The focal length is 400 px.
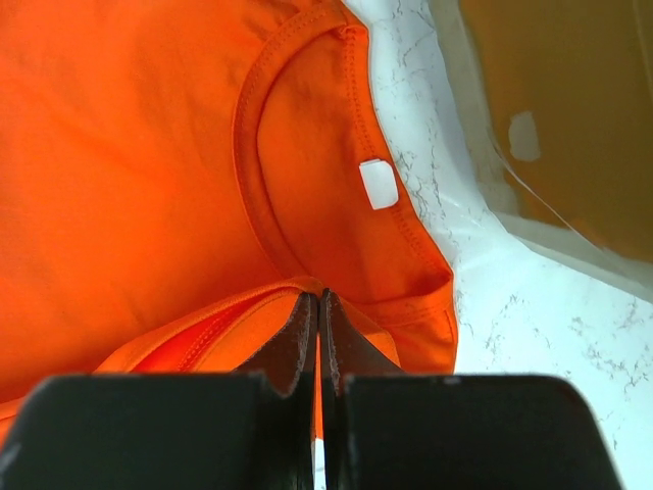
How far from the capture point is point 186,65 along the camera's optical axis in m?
0.216

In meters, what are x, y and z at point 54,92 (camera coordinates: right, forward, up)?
(-0.157, 0.229, 0.089)

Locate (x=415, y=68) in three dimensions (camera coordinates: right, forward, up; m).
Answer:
(0.049, 0.215, 0.096)

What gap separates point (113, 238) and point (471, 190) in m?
0.214

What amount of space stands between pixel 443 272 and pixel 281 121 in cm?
12.3

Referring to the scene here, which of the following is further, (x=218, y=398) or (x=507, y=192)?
(x=507, y=192)

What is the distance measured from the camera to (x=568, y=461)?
2.9 centimetres

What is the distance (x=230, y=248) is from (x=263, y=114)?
0.079 metres

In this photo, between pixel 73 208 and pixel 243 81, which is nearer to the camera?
pixel 243 81

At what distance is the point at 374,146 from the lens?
22.1 cm

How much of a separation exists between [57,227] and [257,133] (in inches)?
5.46

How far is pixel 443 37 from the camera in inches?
7.26

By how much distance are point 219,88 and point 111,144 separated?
0.240ft

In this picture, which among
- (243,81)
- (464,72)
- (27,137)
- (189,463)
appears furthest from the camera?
(27,137)

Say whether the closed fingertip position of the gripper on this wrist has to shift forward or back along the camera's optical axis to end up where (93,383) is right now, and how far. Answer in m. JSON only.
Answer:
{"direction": "back", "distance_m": 0.115}

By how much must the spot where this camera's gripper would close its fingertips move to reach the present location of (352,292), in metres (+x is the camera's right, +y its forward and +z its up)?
(0.018, 0.087, -0.007)

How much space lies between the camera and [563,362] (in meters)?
0.236

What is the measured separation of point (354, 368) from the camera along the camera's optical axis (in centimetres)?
8.0

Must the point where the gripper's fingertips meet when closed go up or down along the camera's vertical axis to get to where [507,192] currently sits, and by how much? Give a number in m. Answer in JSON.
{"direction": "up", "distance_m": 0.043}

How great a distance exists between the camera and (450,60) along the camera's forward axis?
0.595 ft

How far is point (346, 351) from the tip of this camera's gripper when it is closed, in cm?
6.0

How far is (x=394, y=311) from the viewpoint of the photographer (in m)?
0.229

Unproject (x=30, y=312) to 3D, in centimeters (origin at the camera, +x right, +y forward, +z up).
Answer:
(-18.9, 25.3, -4.3)

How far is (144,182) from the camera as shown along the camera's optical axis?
23.3 cm

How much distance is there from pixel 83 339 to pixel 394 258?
20.5 cm

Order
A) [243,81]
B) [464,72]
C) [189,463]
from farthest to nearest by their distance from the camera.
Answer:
1. [243,81]
2. [464,72]
3. [189,463]

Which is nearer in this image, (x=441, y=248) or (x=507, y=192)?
(x=507, y=192)
